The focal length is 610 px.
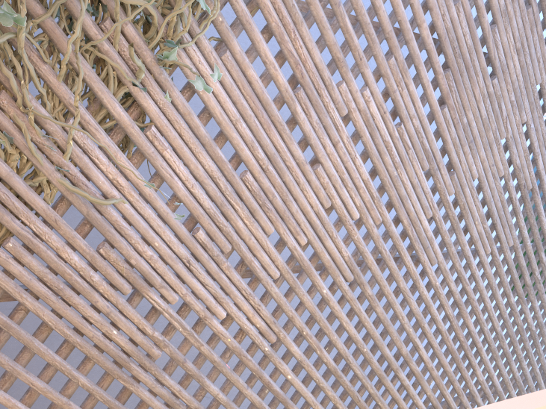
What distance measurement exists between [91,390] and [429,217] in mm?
1575

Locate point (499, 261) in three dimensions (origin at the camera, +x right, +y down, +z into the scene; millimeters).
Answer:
(1083, 255, 3064)

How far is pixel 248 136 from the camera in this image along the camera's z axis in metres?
2.03

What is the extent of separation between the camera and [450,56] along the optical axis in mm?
2652

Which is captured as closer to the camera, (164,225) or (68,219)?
(164,225)

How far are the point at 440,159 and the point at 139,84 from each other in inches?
52.2

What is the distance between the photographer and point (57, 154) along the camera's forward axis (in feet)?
5.40

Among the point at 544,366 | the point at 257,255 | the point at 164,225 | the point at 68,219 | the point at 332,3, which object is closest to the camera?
the point at 164,225

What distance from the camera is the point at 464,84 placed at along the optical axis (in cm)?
274

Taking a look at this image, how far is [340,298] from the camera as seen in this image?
246cm

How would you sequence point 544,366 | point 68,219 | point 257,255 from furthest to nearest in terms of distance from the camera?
1. point 544,366
2. point 68,219
3. point 257,255

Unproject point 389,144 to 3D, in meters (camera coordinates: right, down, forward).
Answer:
(0.42, -0.20, 2.46)

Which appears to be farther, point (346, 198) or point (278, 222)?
point (346, 198)

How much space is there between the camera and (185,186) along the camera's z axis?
191cm

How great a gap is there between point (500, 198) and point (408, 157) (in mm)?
709

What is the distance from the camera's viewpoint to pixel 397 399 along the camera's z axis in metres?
2.64

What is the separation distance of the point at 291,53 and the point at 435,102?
0.73m

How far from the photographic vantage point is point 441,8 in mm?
2596

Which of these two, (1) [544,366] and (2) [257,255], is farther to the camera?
(1) [544,366]

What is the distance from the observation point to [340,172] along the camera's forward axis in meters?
2.30

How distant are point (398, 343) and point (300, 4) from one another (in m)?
1.25

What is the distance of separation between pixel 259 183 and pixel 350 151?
41 cm

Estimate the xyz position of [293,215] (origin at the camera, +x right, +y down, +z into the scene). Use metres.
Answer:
(0.07, 0.04, 2.18)
